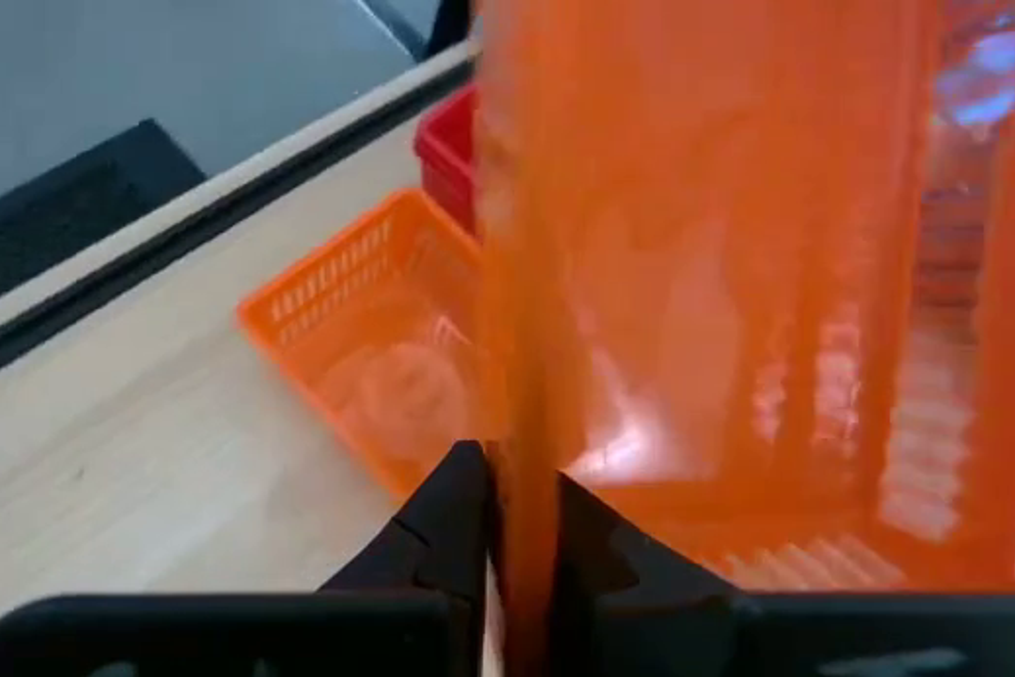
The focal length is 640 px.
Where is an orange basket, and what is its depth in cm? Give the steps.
Location: (356, 321)
Edge pixels: (322, 246), (473, 413)
Size in the image = √((473 − 322)² + (413 − 246)²) = 225 px
Real size ≈ 11.7 cm
Depth = focal length × real size / size in the image = 640 × 11.7 / 225 = 33.3 cm
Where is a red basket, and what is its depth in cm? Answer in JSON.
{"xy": [444, 135], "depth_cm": 32.8}
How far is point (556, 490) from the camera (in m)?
0.08
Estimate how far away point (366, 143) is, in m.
0.42
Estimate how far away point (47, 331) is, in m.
0.33
